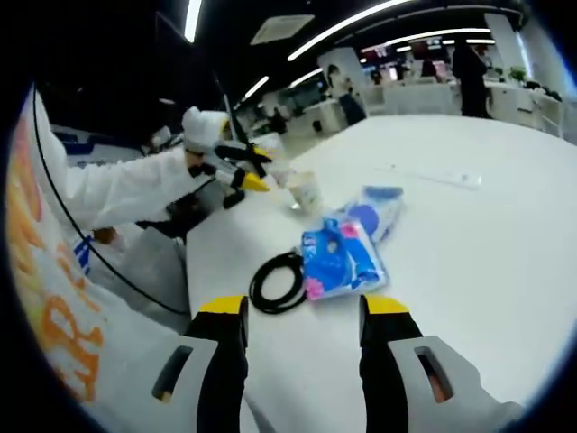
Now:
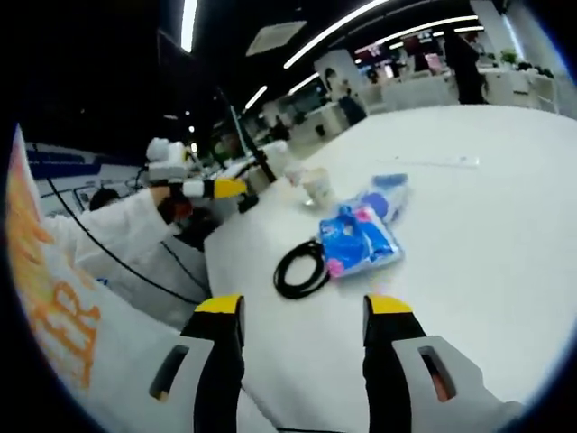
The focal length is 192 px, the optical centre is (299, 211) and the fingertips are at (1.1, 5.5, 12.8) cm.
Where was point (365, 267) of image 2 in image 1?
[345, 293]
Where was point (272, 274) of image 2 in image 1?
[249, 284]
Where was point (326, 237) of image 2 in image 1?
[308, 251]
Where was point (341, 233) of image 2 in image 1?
[323, 249]
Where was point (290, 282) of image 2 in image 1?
[267, 296]
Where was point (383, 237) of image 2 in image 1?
[369, 259]
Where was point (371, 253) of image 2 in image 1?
[354, 277]
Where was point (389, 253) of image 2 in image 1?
[373, 279]
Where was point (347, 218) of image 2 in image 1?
[331, 234]
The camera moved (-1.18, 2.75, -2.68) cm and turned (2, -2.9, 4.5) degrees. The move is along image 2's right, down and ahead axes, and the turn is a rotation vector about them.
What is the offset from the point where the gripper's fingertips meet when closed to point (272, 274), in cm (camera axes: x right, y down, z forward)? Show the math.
Match in image 1: (249, 284)
Lens distortion: too large to triangulate
Depth ≈ 35.8 cm
Right of the camera ≈ -5.2 cm
Down from the camera ≈ 12.4 cm
Offset = (right, down, depth) - fingertips = (-5.2, 12.4, 35.8) - (1.1, 5.5, 12.8) = (-6.3, 6.9, 23.0) cm
Between the fingers? no
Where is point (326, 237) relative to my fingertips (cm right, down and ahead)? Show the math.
Match in image 1: (308, 251)
Lens distortion: small
Without the rotation = (308, 251) rotated by (-2, 2.9, -4.5) degrees = (321, 257)
Parallax in y = 257 - 237 = 20 px
Pixels from centre = 257 - 211 = 46 px
Depth = (focal length × move down - pixels from centre × move ahead) / parallax = (192 × 2.75 - 46 × (-2.68)) / 20 = (528 - (-123.28)) / 20 = 651.28 / 20 = 32.6 cm
Right of the camera ≈ 4.7 cm
Down from the camera ≈ 4.6 cm
Offset = (right, down, depth) - fingertips = (4.7, 4.6, 32.6) - (1.1, 5.5, 12.8) = (3.6, -0.9, 19.8) cm
Between the fingers? no
